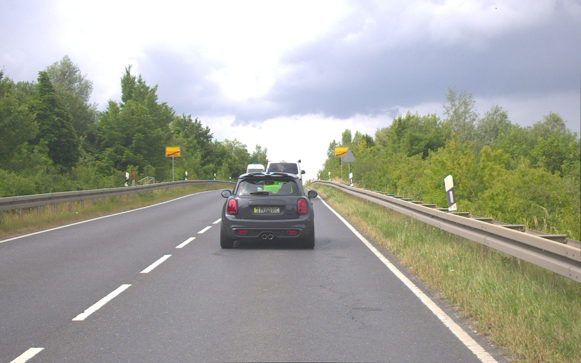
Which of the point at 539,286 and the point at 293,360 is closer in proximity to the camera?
the point at 293,360

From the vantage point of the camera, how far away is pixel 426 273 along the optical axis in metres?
14.4

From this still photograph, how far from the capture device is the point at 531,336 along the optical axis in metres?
8.35

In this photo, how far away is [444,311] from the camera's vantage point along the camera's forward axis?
428 inches

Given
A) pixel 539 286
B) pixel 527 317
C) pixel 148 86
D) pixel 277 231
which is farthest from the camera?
pixel 148 86

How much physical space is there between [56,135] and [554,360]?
1613 inches

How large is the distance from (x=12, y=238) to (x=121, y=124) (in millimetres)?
53833

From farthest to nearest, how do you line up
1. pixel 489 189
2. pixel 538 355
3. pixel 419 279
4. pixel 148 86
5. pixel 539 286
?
pixel 148 86 → pixel 489 189 → pixel 419 279 → pixel 539 286 → pixel 538 355

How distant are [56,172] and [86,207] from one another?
791cm

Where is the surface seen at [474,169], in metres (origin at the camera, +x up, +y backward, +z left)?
(0.22, -28.85, -5.16)

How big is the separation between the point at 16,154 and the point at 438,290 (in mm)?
31416

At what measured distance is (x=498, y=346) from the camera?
8723 millimetres

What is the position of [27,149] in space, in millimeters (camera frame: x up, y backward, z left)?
(1205, -43868, 11022)

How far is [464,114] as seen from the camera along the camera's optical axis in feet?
231

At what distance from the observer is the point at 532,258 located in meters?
10.9

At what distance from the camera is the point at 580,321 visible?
8.73 meters

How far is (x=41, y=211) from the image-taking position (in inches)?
1127

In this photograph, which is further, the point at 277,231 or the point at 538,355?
the point at 277,231

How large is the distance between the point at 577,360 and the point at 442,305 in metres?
4.00

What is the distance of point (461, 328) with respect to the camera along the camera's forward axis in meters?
9.79

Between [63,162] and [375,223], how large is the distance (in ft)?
72.8

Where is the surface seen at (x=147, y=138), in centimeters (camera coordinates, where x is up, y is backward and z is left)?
(274, -7237, 984)
